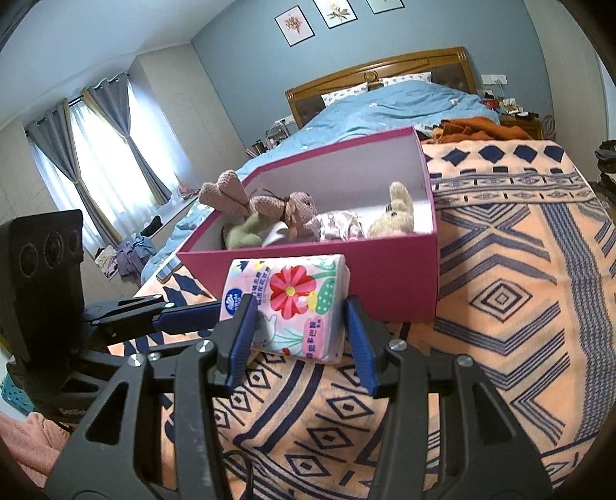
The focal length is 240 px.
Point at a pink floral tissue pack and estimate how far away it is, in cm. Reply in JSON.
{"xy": [300, 294], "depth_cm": 11.4}
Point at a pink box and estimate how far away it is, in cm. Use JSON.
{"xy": [394, 271], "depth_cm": 15.7}
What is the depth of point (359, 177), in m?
0.367
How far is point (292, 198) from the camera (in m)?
0.346
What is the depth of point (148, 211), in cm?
225.0
